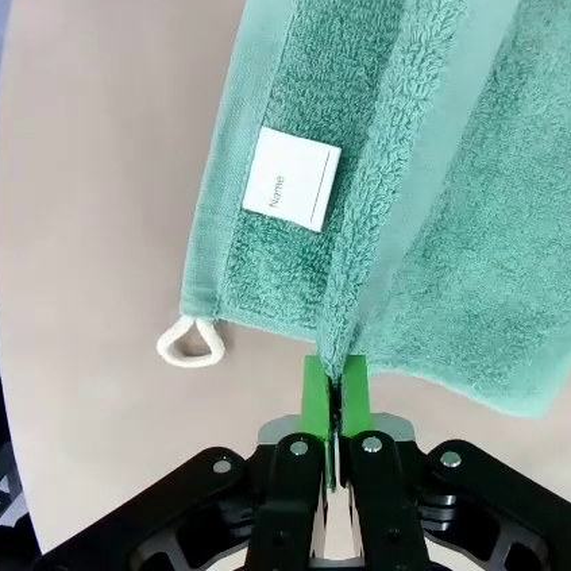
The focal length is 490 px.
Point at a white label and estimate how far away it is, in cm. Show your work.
Pixel: (290, 181)
Endpoints: (280, 218), (302, 138)
Apparent size = √((302 - 280)² + (218 - 138)²) = 83 px
Physical size ≈ 3.1 cm
Depth = focal length × physical size / apparent size = 490 × 3.1 / 83 = 18.3 cm
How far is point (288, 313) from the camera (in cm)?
20.0
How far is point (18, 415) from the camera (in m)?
0.238
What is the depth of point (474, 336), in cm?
19.3
